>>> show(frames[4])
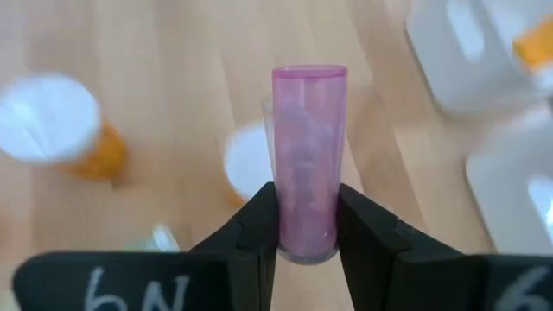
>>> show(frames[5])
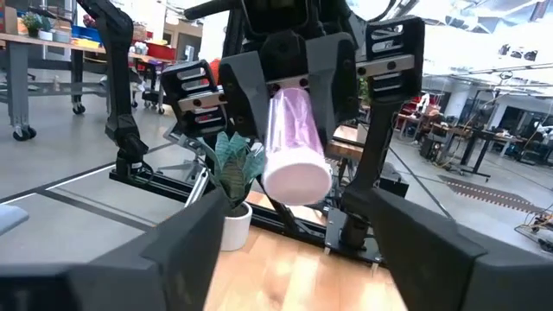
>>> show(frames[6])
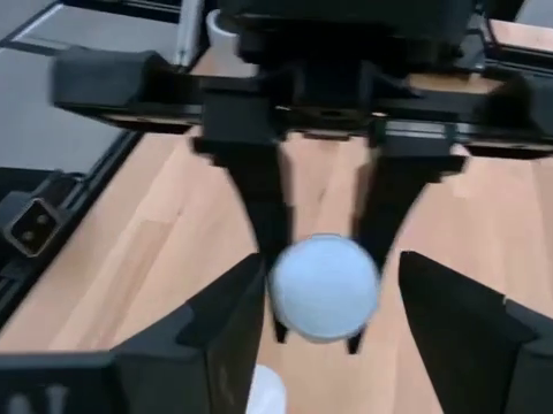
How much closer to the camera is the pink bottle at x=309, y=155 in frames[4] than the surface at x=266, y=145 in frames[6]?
27 mm

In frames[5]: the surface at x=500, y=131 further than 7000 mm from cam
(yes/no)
no

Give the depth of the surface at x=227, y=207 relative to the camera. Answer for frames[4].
207 mm

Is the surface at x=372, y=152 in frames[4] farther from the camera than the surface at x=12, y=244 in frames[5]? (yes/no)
no

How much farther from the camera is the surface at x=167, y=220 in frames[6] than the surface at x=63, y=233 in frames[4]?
217 mm

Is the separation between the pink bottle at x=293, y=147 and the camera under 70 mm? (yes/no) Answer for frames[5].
no

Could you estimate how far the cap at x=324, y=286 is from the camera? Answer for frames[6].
92 mm

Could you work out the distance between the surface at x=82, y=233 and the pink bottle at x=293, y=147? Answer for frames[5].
2041 mm

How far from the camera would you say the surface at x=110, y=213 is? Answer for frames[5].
1943 mm

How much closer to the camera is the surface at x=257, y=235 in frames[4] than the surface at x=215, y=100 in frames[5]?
137 mm

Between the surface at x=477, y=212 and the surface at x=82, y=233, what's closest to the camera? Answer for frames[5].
the surface at x=82, y=233

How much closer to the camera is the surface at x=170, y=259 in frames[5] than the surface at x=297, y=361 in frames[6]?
248 mm

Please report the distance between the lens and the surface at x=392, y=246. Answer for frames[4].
63 mm

